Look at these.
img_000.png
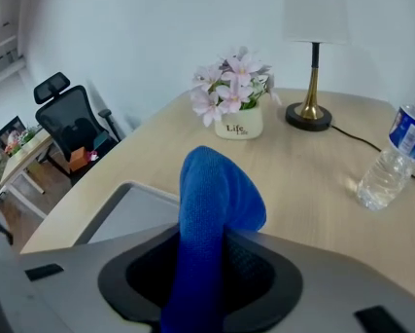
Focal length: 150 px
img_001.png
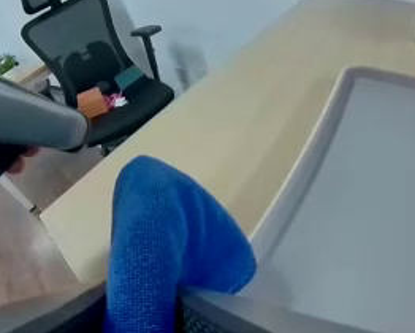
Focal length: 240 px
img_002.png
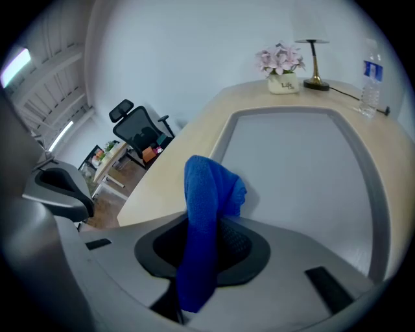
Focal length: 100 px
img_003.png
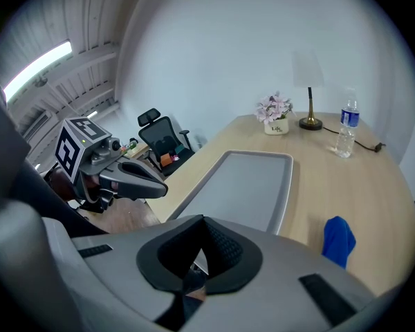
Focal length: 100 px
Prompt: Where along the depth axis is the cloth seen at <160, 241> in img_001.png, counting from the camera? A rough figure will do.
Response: about 0.10 metres

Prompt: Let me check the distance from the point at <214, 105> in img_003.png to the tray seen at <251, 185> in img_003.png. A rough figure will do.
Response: about 1.02 metres

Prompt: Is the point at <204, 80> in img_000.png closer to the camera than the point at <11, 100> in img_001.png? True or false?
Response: false

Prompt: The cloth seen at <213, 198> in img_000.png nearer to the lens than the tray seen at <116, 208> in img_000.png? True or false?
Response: true

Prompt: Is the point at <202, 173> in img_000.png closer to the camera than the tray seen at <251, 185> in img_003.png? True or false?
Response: true

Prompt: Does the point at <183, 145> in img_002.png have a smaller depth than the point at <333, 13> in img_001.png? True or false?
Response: true

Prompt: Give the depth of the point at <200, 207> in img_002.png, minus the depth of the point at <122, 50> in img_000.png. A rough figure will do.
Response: -0.63 metres

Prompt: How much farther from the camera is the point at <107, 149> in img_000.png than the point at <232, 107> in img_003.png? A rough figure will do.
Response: 0.20 metres

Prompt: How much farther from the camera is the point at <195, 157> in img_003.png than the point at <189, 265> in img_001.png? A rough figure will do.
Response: 0.47 metres

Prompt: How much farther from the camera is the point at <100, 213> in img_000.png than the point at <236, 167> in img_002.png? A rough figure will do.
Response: 0.10 metres

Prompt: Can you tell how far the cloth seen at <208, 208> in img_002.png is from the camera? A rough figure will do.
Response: about 0.09 metres

